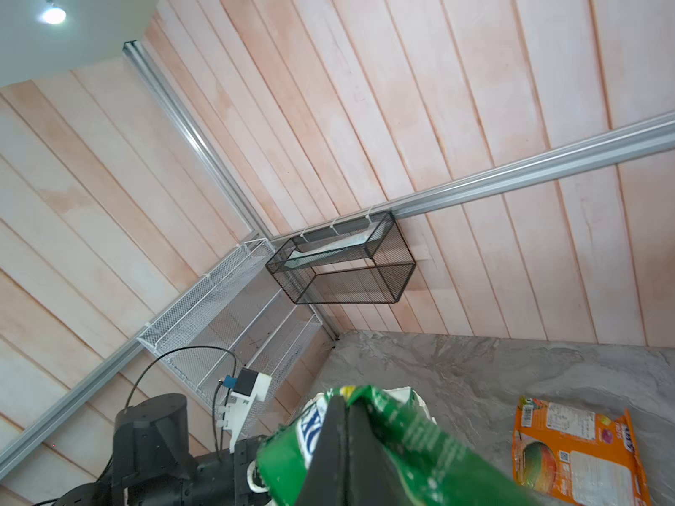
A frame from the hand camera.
In this image, the depth of pixel (x=232, y=275) is roughly 75.3 cm.
The z-distance from the camera to pixel (x=284, y=90) is 59.9 cm.
In terms of distance to the camera, between pixel (x=604, y=442) and pixel (x=36, y=210) the larger belongs to pixel (x=36, y=210).
As far as I can tell, pixel (x=546, y=380) is 53.0 cm from the camera.
The camera is separated from pixel (x=150, y=180) by 71.6 cm.
The estimated depth of pixel (x=350, y=231) from the camera is 64.2 cm.
